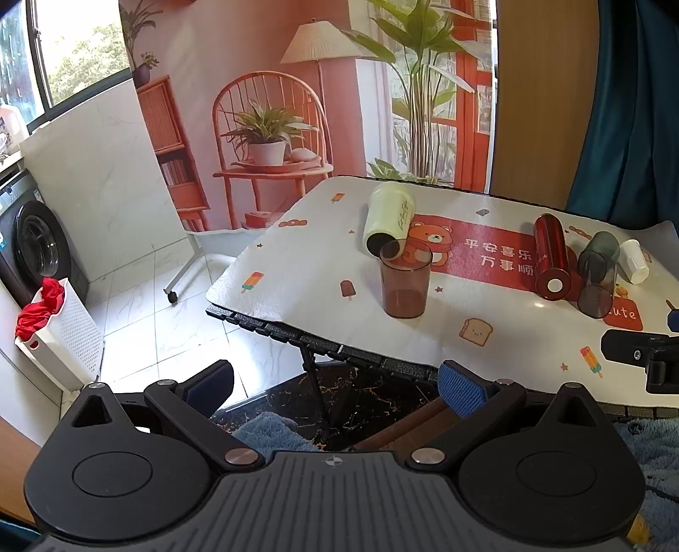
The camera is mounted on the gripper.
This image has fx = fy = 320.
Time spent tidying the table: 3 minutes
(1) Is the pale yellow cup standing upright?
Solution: No, the pale yellow cup is lying on its side.
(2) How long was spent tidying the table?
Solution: 3 minutes
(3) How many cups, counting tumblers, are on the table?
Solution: Five cups
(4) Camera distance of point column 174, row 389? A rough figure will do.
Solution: 9 cm.
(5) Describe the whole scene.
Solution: A table with a cartoon-patterned white and red cover stands in a room, with cups of different colours on it. Behind it is a large picture of a chair, a lamp and plants, with a curtain to the right. On the left, a front-loading washing machine and a white basket stand near a window, and dark gripper jaws fill the bottom of the view.
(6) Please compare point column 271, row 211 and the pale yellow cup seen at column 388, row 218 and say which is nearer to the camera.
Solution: The pale yellow cup seen at column 388, row 218.
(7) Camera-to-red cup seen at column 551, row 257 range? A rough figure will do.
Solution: 41 cm.
